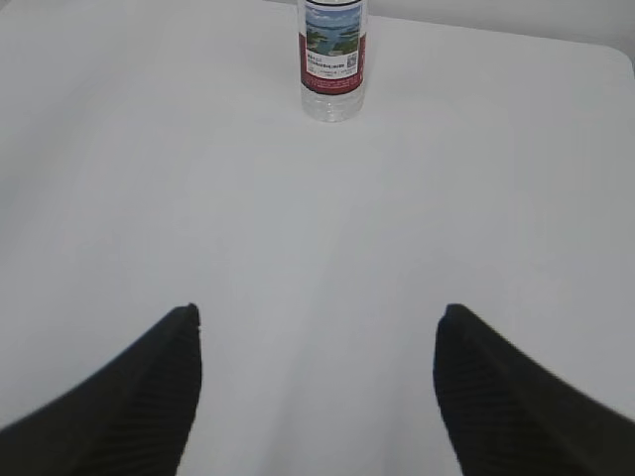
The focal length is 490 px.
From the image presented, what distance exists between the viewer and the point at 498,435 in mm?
84

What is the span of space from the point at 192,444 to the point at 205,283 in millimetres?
117

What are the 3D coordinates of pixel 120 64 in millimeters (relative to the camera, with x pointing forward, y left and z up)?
(555, 225, 175)

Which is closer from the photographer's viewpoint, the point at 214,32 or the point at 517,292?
the point at 517,292

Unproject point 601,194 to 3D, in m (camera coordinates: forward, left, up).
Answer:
(0.433, -0.248, 0.022)

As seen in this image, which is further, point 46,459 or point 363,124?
point 363,124

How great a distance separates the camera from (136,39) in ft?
1.93

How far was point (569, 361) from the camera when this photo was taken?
339 mm

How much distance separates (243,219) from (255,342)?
114 millimetres

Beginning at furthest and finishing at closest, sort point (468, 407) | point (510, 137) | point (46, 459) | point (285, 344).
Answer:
1. point (510, 137)
2. point (285, 344)
3. point (468, 407)
4. point (46, 459)

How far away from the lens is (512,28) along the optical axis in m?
0.62

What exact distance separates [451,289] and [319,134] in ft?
0.67

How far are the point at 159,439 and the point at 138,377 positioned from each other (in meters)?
0.01

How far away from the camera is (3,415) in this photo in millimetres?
318

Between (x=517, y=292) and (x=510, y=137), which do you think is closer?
(x=517, y=292)

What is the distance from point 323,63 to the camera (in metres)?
0.44

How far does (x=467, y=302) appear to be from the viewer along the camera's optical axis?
1.203ft

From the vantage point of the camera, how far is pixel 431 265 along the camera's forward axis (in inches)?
15.27

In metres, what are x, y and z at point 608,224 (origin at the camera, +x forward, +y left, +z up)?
(0.412, -0.242, -0.004)

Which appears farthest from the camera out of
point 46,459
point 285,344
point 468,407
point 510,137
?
point 510,137

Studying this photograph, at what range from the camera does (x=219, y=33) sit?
0.60 meters

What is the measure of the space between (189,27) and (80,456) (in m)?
0.62

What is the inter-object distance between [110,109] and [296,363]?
1.109ft
